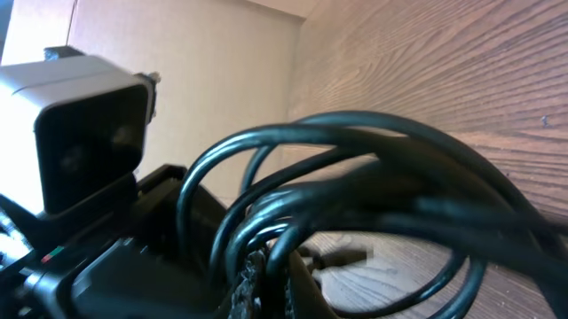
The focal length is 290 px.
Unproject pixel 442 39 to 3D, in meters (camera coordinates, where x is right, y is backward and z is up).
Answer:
(0.180, -0.320, 0.133)

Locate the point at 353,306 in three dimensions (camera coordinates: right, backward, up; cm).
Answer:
(10.5, -41.7, -21.6)

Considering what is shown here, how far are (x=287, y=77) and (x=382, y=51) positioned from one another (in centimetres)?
54.3

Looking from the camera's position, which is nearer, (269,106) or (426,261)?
(426,261)

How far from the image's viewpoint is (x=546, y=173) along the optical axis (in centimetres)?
20.5

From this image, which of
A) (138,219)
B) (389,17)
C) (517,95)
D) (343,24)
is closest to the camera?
(138,219)

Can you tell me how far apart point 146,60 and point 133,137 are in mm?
848

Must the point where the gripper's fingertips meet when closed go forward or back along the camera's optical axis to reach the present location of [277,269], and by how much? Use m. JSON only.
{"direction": "back", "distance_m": 0.018}

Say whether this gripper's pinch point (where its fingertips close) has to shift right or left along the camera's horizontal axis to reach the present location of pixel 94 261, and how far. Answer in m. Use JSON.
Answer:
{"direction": "left", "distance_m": 0.065}

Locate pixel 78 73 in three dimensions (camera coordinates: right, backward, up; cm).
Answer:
(-6.3, -8.8, 2.6)

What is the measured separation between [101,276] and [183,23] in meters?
0.917

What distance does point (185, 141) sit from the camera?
34.39 inches

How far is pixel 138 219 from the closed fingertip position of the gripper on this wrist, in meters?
0.067

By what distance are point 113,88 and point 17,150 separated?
0.030 metres

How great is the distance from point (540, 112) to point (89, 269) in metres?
0.293

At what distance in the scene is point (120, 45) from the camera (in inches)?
32.23

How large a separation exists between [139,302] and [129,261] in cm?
1.6

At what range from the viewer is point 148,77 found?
0.107 meters

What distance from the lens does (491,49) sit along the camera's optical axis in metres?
0.260

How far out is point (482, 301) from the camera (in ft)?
0.776

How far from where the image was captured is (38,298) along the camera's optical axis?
0.096 metres

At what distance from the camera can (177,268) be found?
105mm

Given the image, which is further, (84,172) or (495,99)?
(495,99)

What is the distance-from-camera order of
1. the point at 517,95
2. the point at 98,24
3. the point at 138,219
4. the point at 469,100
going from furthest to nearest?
1. the point at 98,24
2. the point at 469,100
3. the point at 517,95
4. the point at 138,219

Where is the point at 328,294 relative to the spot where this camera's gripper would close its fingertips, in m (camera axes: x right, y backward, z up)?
(0.082, -0.403, -0.202)

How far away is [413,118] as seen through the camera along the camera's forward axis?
13.80 inches

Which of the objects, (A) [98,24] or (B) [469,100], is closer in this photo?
(B) [469,100]
